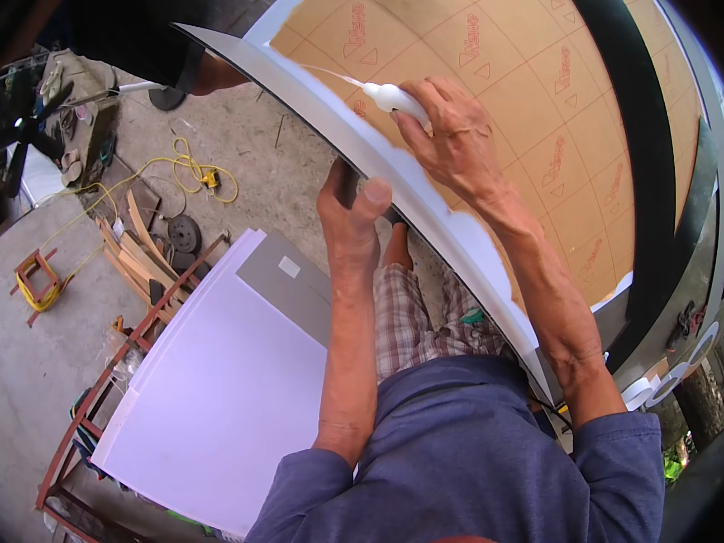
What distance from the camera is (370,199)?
0.206 meters

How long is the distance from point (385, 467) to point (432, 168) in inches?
12.47

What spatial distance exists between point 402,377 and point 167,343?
2.542 ft

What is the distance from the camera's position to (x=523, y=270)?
258 mm

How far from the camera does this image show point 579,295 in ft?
0.772

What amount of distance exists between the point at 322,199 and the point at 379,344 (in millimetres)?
399

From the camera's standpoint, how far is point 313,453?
284mm

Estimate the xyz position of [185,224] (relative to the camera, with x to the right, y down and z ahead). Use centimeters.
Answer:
(-92.8, -25.6, 124.6)

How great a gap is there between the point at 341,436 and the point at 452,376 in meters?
0.189

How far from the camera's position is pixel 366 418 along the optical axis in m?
0.347

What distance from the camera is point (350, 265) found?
0.267 m

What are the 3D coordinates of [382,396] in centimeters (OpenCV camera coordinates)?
(3.9, 22.1, 45.8)

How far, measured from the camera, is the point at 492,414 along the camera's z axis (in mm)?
246

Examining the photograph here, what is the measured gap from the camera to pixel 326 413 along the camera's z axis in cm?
33.7

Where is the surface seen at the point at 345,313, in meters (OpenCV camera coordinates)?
(-0.017, 0.046, 0.298)

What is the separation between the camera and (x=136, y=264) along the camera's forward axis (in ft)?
3.012
